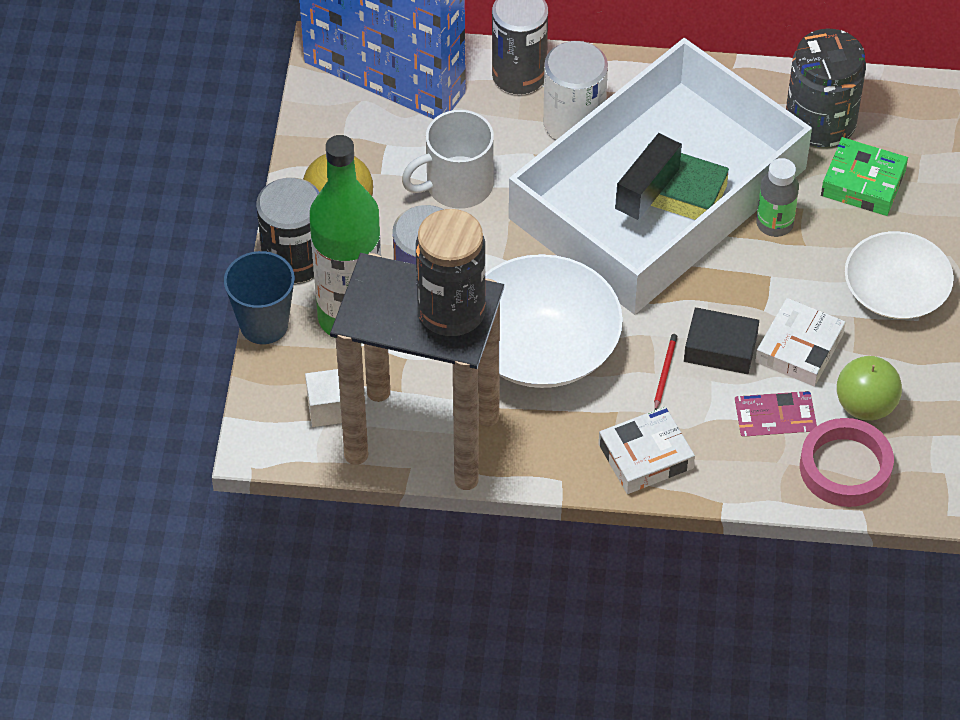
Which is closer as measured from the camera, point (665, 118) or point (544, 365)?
point (544, 365)

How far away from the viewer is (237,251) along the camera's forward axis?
4.111 m

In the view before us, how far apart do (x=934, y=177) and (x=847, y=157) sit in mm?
109

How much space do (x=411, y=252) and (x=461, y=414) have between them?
253 mm

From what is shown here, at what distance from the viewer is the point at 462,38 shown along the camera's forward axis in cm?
331.3

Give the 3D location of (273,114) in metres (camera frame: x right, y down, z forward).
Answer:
(-0.313, -0.372, 4.261)

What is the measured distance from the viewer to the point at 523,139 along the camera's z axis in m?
3.360

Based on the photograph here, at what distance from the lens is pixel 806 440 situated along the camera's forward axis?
10.110 ft

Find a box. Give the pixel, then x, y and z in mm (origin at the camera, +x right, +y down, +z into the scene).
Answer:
[646,450], at (182, 99, 3070)

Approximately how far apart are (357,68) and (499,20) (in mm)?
191

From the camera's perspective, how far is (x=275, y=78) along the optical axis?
4303mm

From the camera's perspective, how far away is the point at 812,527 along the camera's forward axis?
304.6 cm

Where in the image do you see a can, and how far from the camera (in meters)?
(519,45), 3.322 meters

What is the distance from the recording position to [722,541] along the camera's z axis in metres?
3.823

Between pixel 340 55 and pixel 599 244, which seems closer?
pixel 599 244

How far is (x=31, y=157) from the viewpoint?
13.824 feet

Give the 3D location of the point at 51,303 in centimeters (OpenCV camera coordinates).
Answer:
(-61.8, -8.1, 405.7)

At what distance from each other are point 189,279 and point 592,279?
3.462 feet
